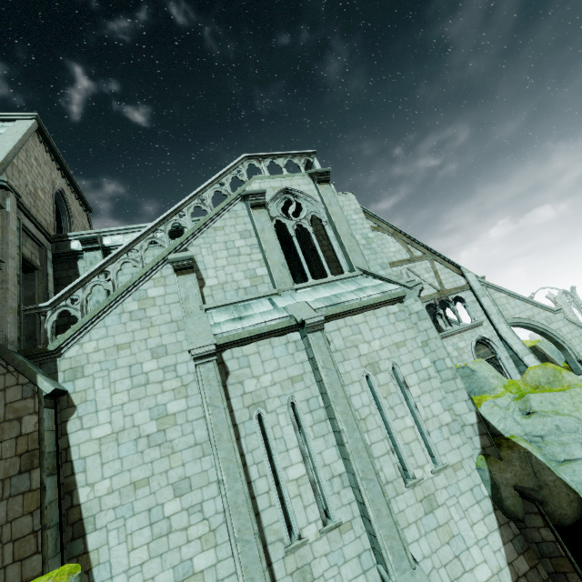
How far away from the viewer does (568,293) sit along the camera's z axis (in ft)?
198

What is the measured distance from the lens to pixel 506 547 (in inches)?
297

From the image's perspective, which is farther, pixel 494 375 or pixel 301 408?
pixel 494 375

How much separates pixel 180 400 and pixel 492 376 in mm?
10232

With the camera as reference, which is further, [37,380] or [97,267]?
[97,267]

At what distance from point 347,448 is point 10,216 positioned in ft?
38.9

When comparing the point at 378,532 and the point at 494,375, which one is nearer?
the point at 378,532

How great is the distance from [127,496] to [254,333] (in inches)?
198

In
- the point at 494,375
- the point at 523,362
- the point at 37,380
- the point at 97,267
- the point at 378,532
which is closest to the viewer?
the point at 378,532

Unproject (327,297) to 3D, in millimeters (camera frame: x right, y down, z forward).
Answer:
(1229, 228, 9711)

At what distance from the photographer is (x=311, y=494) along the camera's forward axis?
7215 mm

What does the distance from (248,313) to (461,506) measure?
790 cm

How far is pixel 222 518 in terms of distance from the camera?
293 inches

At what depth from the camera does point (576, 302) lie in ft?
197

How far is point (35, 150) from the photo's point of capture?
1275 centimetres

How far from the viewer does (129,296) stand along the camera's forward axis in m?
9.23

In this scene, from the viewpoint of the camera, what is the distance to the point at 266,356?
27.5 ft

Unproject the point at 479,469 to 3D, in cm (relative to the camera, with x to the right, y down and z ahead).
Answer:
(537, 509, 828)

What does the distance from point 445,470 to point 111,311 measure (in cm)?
1079

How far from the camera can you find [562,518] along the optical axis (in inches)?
304

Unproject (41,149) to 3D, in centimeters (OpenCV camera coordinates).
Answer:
(-1151, -652, 1342)

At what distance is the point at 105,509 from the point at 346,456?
599 cm

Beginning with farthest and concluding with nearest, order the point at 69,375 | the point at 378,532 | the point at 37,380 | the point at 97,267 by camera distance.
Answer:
the point at 97,267
the point at 69,375
the point at 37,380
the point at 378,532
